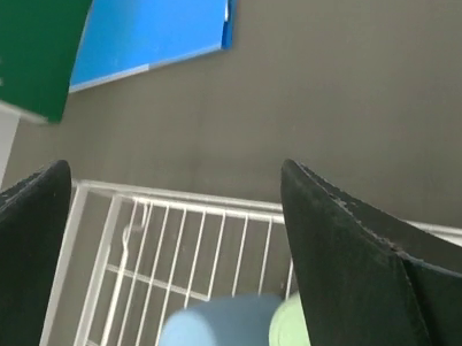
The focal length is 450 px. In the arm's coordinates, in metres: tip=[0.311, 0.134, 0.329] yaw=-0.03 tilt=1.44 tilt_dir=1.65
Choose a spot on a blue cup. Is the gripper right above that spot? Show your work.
Blue cup: at (215, 339)
Going straight down, the gripper lands at: (420, 285)
Error right in the image ≈ -0.100 m
Error up in the image ≈ -0.041 m
Image right, in the arm's axes = (cos(yaw), sin(yaw)) = (cos(-0.03), sin(-0.03)) = (1.000, -0.030)
Image up, in the arm's axes = (-sin(yaw), cos(yaw)) = (0.030, 1.000)
Move = error right × image right + error up × image up = -0.100 × (1.000, -0.030) + (-0.041) × (0.030, 1.000) = (-0.101, -0.038) m
Target = tip + move = (0.311, 0.134) + (-0.101, -0.038) = (0.210, 0.096) m
Distance to move = √((-0.101)² + (-0.038)²) = 0.108 m
Lined up (within 0.02 m)? 0.108 ≥ 0.02, so no
